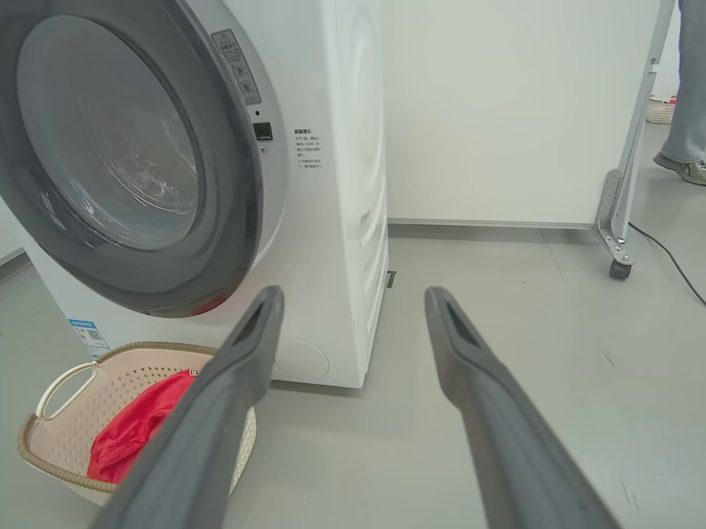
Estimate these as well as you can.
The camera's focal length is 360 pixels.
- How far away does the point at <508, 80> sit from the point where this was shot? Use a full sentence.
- The point at <508, 80> lies at roughly 82.9 centimeters from the camera.
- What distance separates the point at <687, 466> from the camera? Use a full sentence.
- The scene depth at the point at <687, 466> is 48.9 centimeters.
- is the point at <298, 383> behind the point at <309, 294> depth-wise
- yep
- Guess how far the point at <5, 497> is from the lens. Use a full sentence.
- The point at <5, 497> is at a depth of 49.4 centimeters.
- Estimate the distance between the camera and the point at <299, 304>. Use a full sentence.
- In camera coordinates, the point at <299, 304> has a depth of 52.4 centimeters.
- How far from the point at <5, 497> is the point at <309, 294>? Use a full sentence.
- Measured point to point, the point at <309, 294> and the point at <5, 497> are 55.3 centimeters apart.
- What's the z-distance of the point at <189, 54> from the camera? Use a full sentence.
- The photo places the point at <189, 54> at a depth of 31.6 centimeters.
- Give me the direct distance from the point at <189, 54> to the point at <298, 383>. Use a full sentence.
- The vector from the point at <189, 54> to the point at <298, 383> has a length of 53.1 centimeters.
